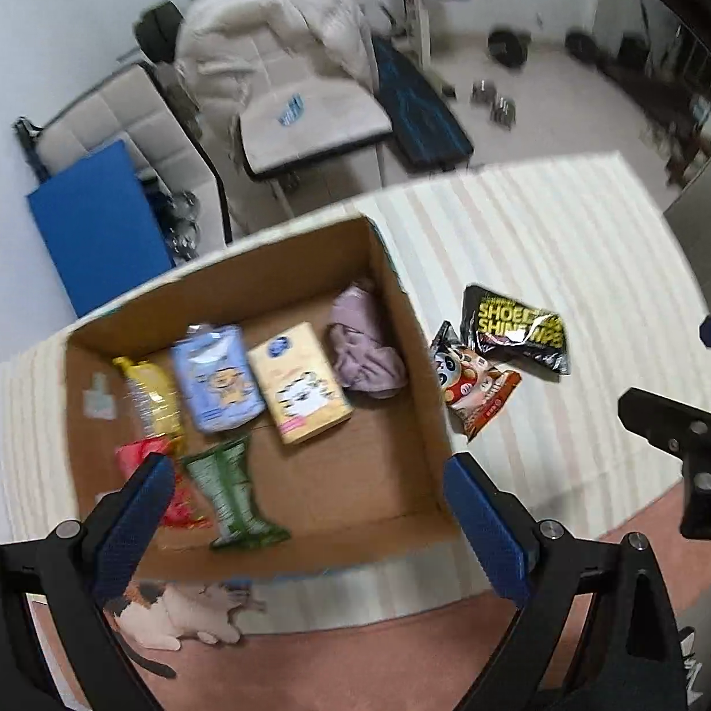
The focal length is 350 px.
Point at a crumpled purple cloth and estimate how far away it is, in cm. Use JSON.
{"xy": [365, 355], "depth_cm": 29.6}
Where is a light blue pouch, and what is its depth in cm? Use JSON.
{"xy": [215, 386], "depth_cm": 34.0}
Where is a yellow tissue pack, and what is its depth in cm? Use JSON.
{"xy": [298, 389], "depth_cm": 30.0}
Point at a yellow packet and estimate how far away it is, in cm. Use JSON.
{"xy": [150, 400], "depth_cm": 34.2}
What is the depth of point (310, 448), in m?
0.333
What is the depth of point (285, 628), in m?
0.293
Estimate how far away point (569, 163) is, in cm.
34.7
